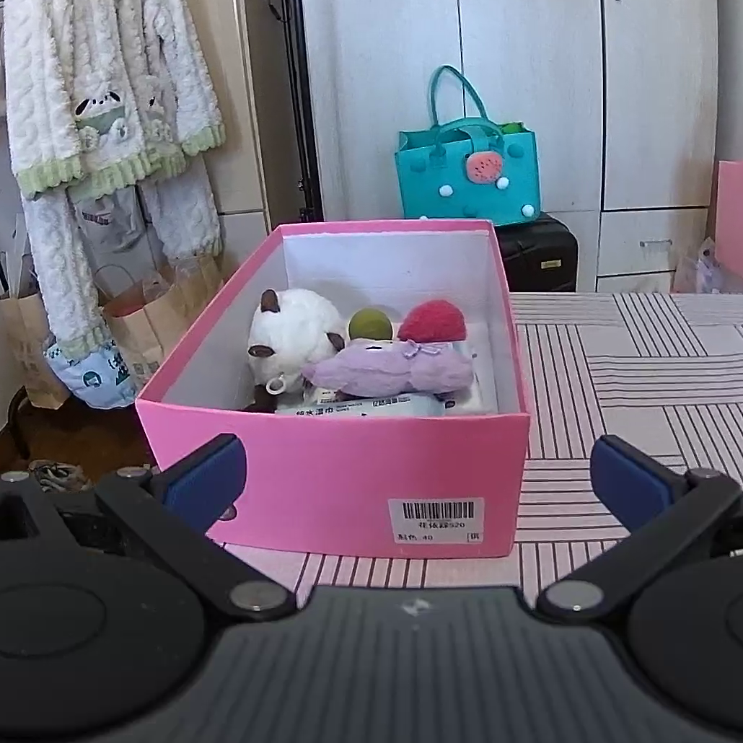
Checking: how far is the teal bag from my camera right now? 41.3 inches
Checking: how far is the purple plush from my camera right now? 14.2 inches
Checking: how far is the pink box from my camera right now? 10.3 inches
Checking: how far is the red fuzzy heart at (436, 320) from my camera right now? 18.8 inches
Checking: how far is the barcode label at (419, 522) from my camera right now? 10.7 inches
Checking: how far is the black suitcase from my camera right now? 43.9 inches
Longest visible extent of the purple plush? 4.6 inches
